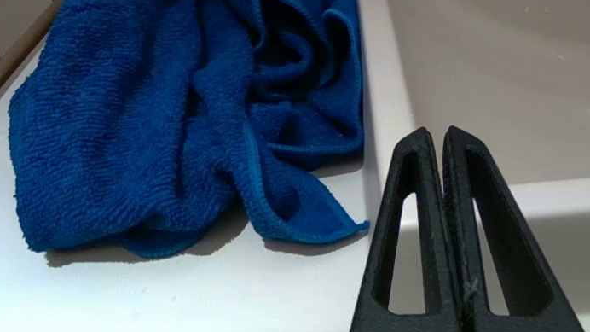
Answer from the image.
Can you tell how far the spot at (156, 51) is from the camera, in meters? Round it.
Around 0.27 meters.

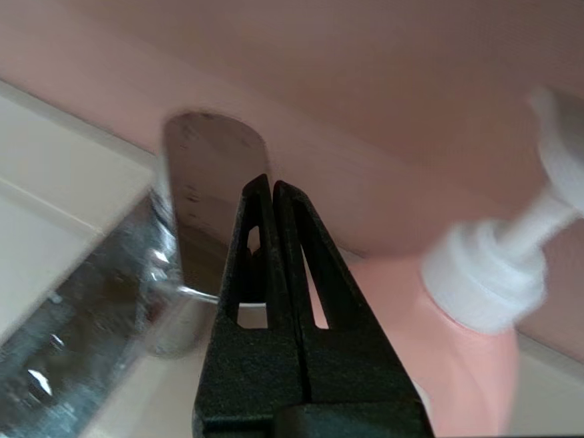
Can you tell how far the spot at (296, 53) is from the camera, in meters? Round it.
Around 0.19 meters.

